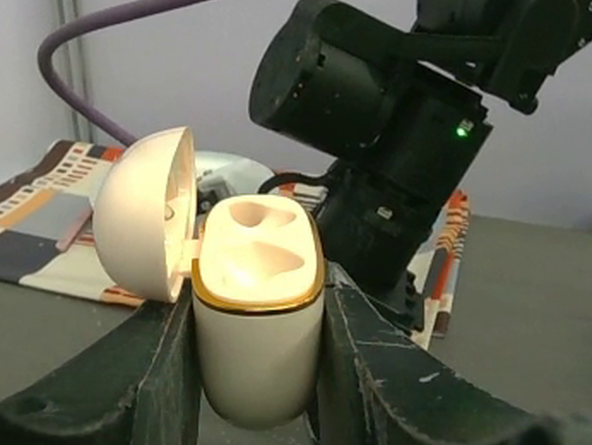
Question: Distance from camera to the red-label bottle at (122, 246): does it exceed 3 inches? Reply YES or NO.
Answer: The camera can't see the red-label bottle from here.

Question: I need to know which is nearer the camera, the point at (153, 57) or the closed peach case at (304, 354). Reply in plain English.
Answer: This photo doesn't show any closed peach case.

